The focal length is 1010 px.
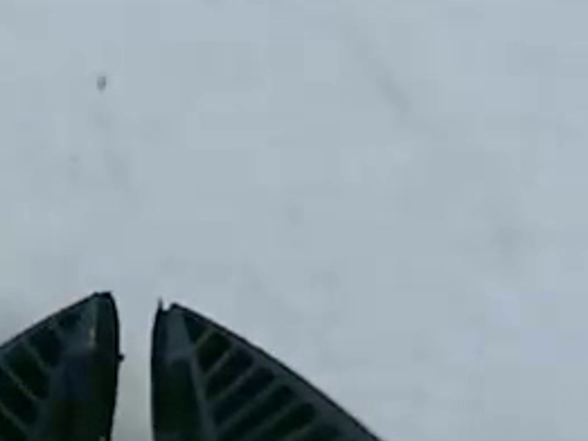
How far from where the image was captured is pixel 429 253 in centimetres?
19.2

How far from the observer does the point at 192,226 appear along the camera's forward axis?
184 mm

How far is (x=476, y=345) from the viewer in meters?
0.189

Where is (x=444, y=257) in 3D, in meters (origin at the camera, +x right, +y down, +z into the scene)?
(0.028, 0.007, 0.192)

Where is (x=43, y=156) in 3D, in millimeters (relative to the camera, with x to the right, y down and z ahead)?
(-45, -12, 181)

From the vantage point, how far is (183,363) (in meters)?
0.123

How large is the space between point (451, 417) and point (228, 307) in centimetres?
4.4

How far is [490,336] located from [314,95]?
5.5 cm

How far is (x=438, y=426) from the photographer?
0.184 m

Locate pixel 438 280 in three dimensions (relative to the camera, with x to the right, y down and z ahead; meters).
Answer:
(0.026, 0.011, 0.191)

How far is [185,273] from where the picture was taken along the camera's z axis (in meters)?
0.181

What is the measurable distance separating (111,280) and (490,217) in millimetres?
72

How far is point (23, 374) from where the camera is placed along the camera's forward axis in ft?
0.391

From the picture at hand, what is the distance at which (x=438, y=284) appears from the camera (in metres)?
0.191

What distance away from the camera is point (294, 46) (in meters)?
0.196
